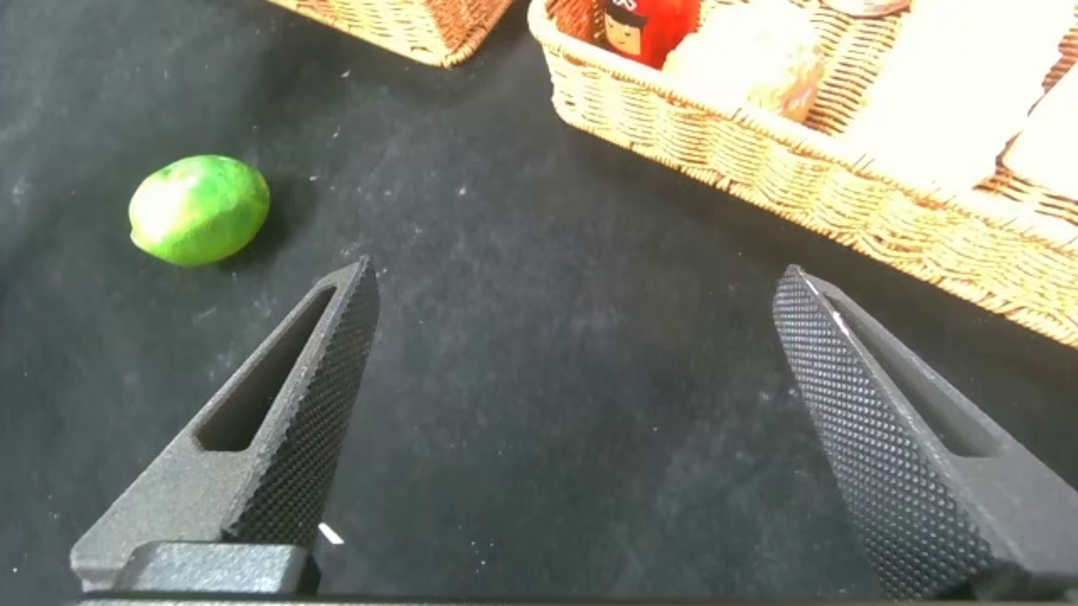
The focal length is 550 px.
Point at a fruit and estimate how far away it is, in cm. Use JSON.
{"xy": [199, 209], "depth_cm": 32.7}
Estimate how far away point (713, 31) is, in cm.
26.6
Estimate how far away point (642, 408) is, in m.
0.271
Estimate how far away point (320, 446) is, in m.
0.093
